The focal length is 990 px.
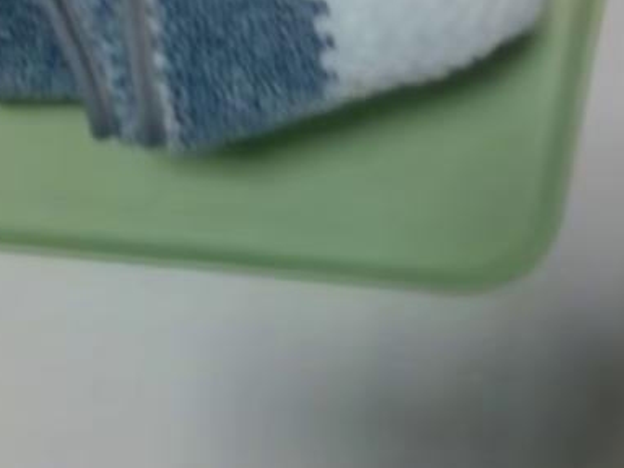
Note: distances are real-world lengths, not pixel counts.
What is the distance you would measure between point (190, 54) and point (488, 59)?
116 mm

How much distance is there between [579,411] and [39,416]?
0.645 feet

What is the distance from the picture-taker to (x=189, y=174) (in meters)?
0.335

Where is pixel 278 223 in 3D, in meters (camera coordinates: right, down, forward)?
(-0.012, -0.004, 0.342)

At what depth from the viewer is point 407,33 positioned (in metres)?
0.283

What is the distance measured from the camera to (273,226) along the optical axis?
342 millimetres

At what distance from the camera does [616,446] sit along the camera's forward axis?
376 mm

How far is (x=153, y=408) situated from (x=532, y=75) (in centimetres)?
17.6

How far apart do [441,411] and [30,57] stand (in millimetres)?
190

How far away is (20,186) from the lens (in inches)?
12.93

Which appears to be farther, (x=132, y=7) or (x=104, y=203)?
(x=104, y=203)

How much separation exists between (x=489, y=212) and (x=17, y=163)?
16.3cm

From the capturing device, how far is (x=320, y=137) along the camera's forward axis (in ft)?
1.111

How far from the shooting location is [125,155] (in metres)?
0.331

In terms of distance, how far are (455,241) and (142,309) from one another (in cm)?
11.3

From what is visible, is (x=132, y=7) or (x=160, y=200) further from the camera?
(x=160, y=200)

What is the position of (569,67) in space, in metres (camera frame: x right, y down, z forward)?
(0.088, -0.057, 0.344)

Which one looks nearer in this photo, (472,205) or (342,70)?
(342,70)

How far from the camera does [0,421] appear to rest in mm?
344

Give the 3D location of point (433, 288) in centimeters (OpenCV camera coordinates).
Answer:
(4.3, 1.9, 35.5)

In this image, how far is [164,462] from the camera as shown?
0.354m
